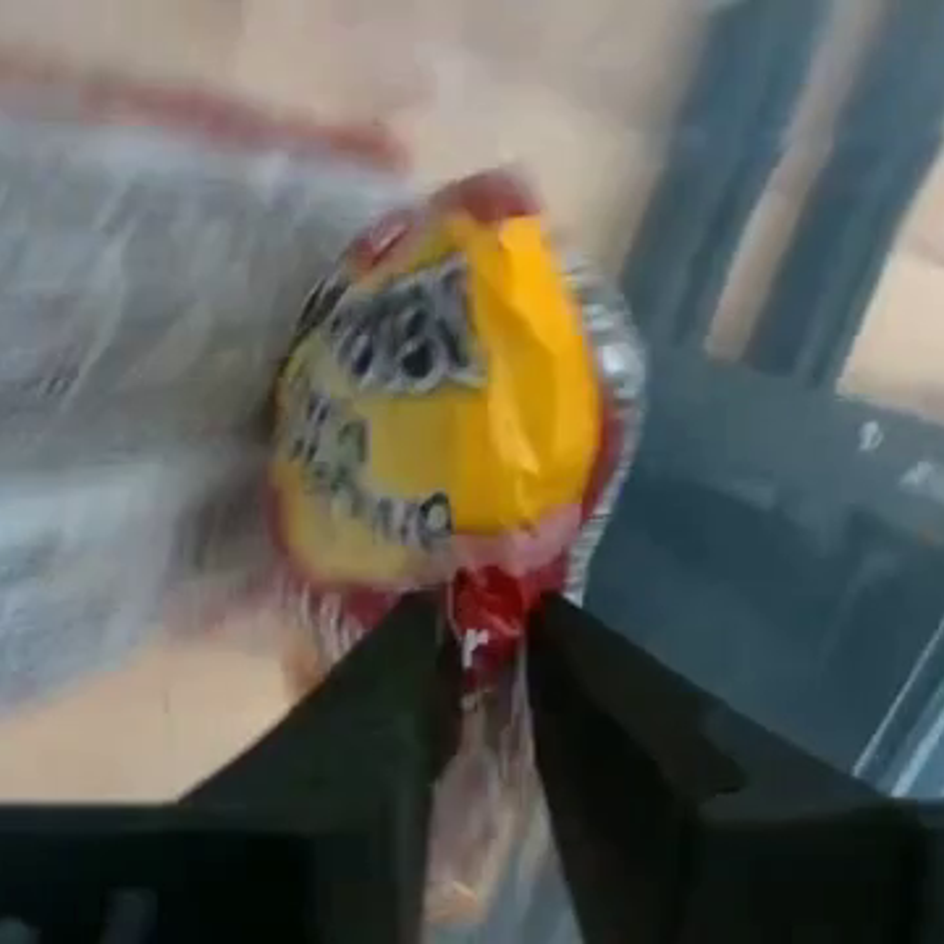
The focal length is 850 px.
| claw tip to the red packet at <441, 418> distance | 2.8 cm |
